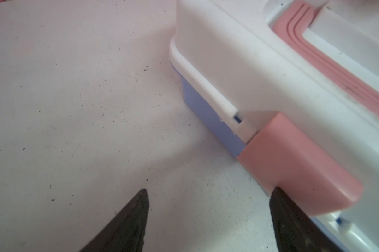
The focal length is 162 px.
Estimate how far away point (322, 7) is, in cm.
10.6
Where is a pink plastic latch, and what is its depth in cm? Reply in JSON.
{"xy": [301, 162], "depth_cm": 7.6}
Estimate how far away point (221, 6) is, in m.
0.093
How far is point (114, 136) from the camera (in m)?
0.182
